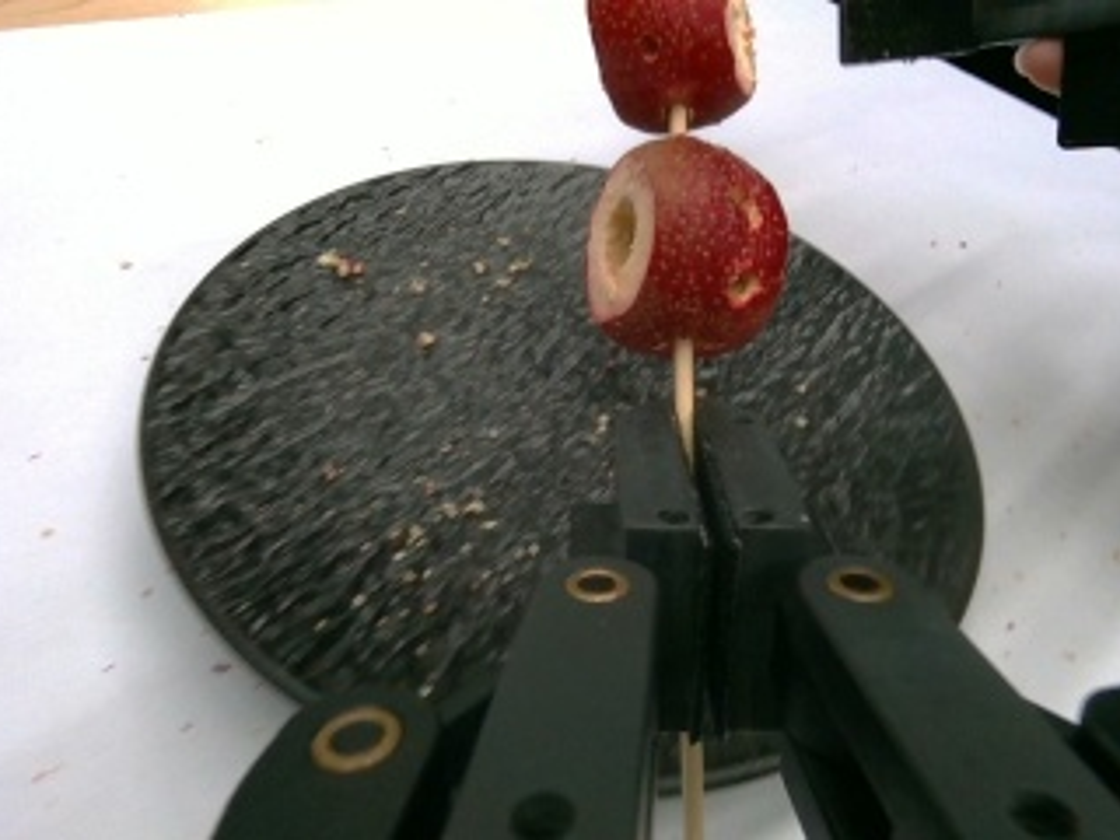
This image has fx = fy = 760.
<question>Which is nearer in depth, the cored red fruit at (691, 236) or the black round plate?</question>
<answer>the cored red fruit</answer>
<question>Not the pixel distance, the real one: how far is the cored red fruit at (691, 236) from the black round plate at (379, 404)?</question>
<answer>around 12.4 centimetres</answer>
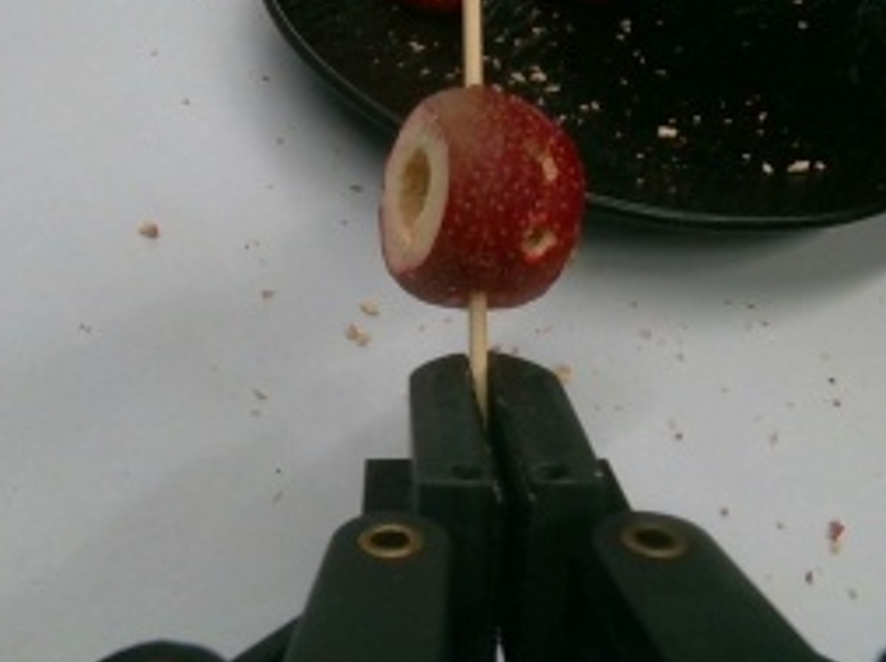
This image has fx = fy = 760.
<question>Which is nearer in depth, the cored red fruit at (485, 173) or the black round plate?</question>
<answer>the cored red fruit</answer>
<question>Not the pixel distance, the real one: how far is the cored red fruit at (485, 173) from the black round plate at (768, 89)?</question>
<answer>around 17.6 centimetres</answer>
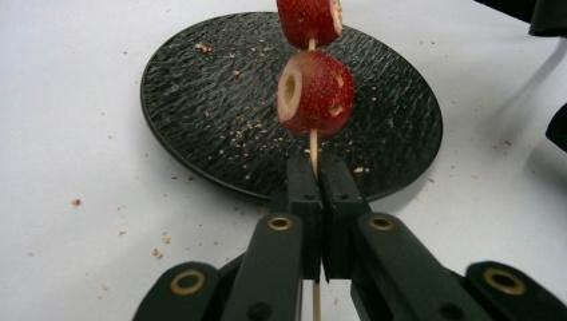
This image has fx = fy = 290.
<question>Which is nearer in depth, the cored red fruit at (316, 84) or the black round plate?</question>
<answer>the cored red fruit</answer>
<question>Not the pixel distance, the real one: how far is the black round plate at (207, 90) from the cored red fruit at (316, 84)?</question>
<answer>around 13.4 centimetres</answer>
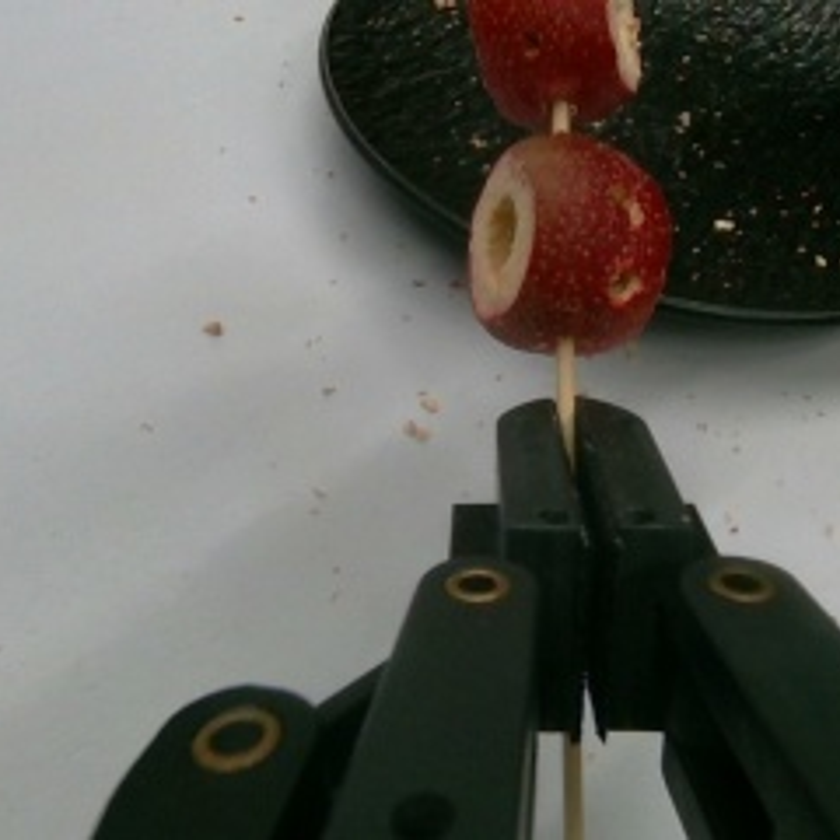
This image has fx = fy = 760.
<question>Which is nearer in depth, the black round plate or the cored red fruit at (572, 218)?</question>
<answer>the cored red fruit</answer>
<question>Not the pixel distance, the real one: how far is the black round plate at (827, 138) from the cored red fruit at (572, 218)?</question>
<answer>around 18.3 centimetres</answer>
